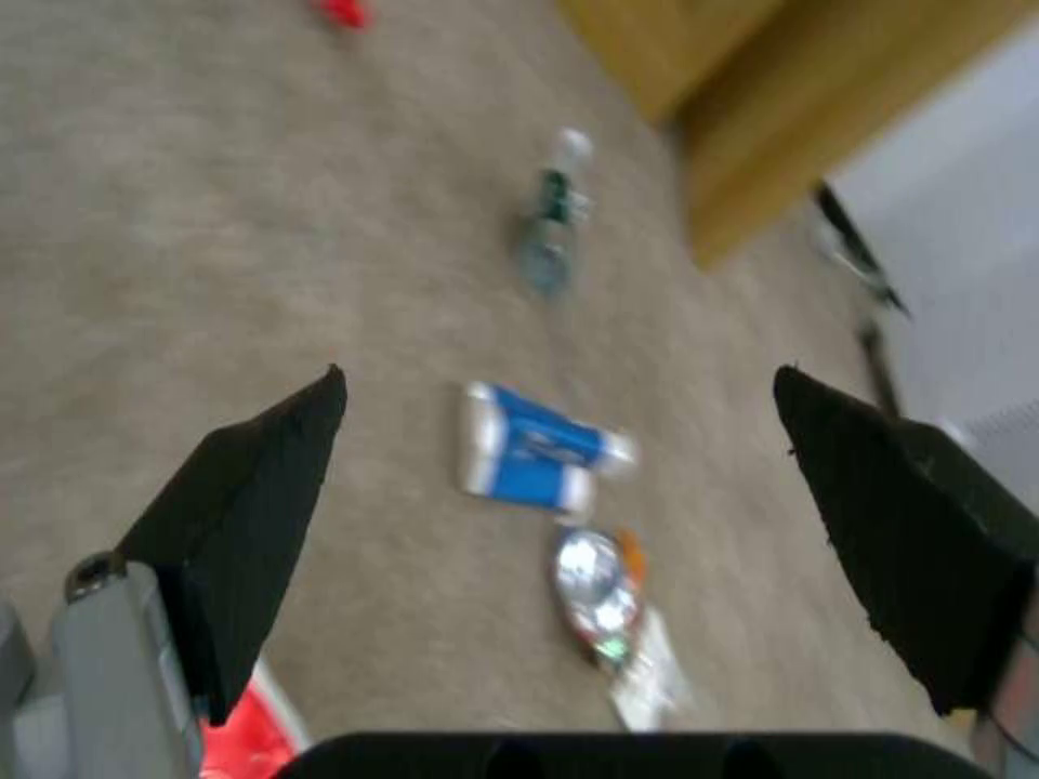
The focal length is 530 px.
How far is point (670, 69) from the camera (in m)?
0.77
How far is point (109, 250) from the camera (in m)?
0.28
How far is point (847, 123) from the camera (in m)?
0.63
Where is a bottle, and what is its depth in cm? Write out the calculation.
Position in the image: (546, 255)
Opposite edges: (540, 291), (577, 131)
Size in pixels = √((577 − 540)² + (291 − 131)²) = 164 px
Real size ≈ 16.6 cm
Distance from the camera = focal length × real size ÷ size in pixels = 530 × 16.6 ÷ 164 = 53.6 cm
